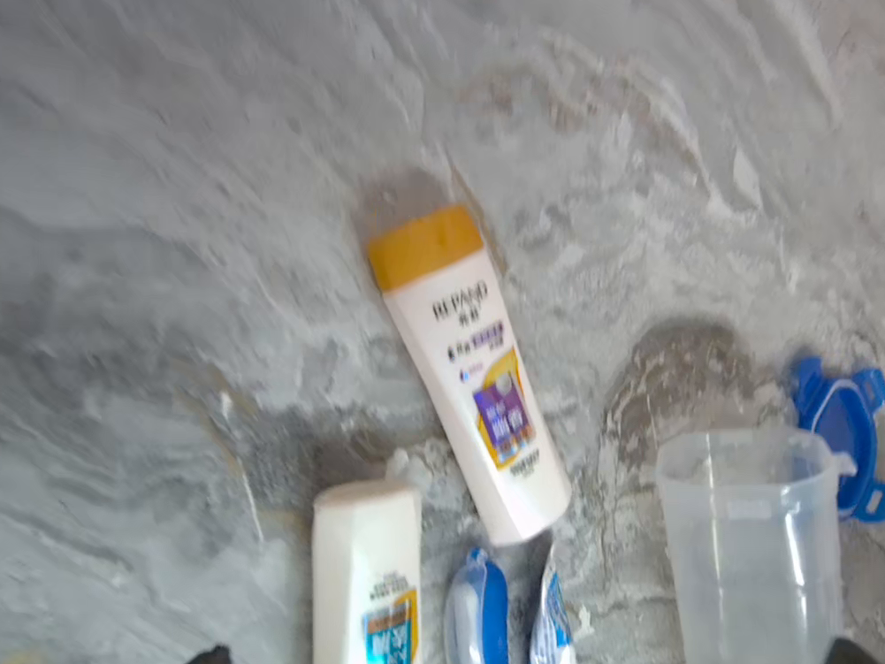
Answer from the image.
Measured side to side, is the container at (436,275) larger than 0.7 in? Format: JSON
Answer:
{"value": true}
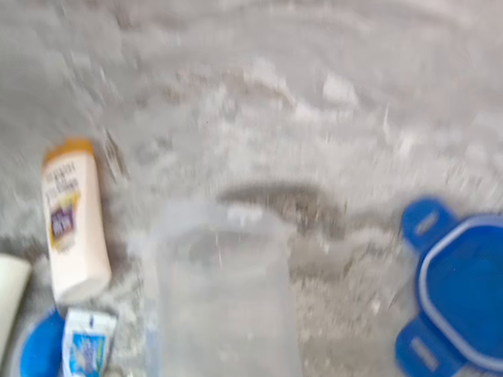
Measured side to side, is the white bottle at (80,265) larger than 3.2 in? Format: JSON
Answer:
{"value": false}
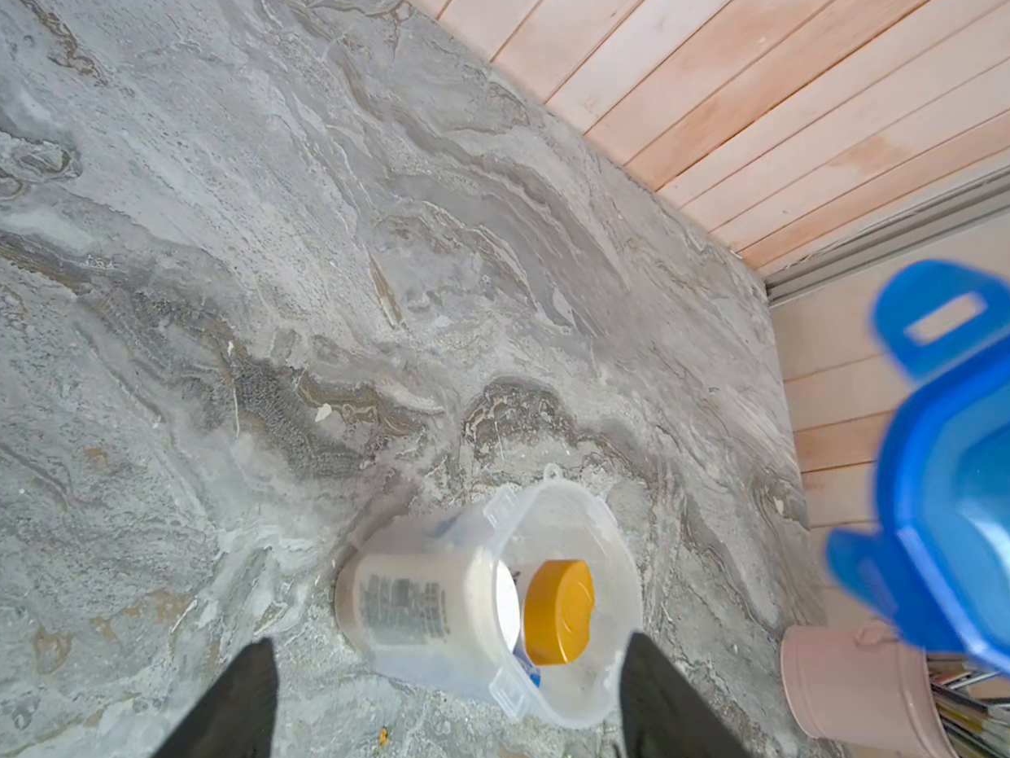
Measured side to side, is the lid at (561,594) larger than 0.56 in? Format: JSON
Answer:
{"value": true}
